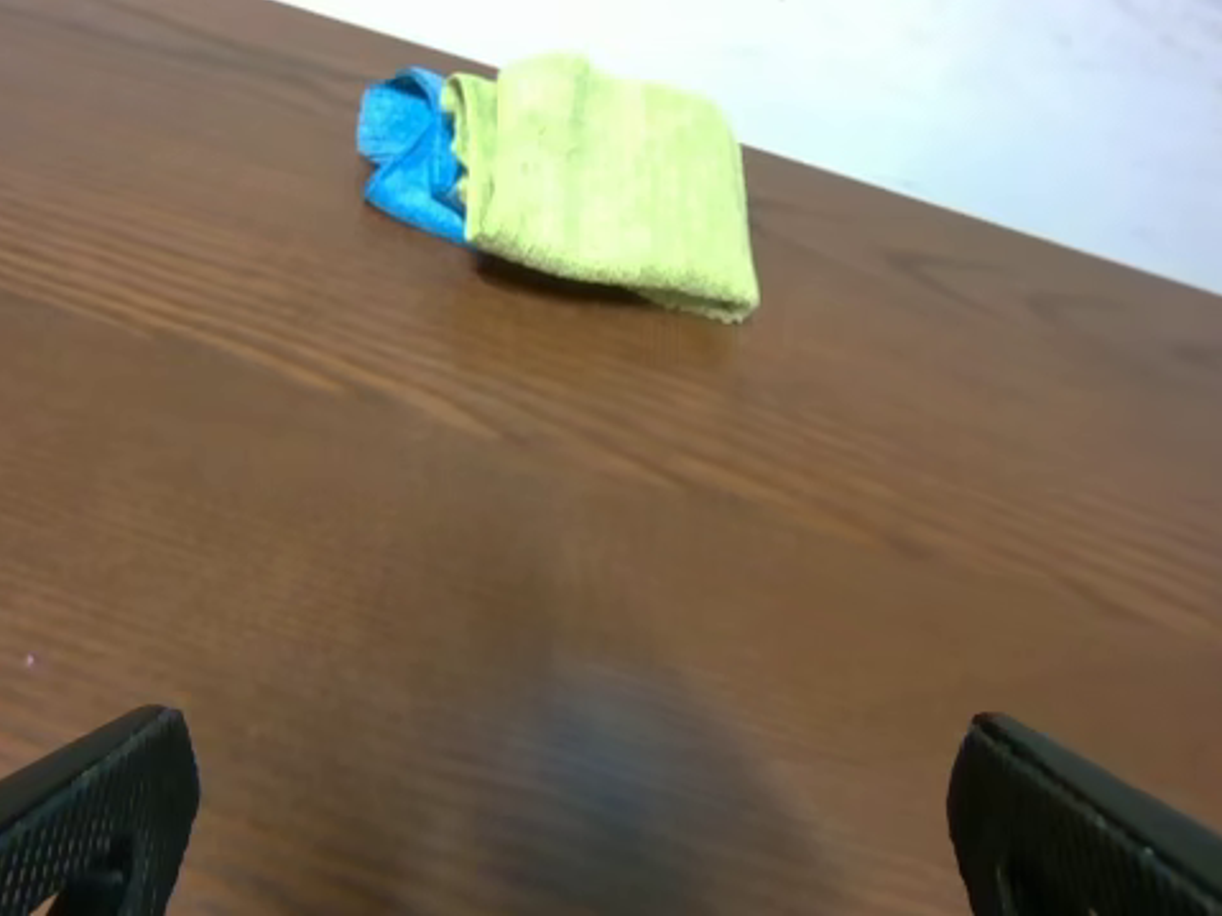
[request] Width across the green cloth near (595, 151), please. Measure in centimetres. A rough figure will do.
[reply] 15 cm
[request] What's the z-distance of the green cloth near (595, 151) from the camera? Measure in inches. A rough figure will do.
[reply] 15 in
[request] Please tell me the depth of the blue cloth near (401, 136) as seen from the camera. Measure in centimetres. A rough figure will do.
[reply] 42 cm
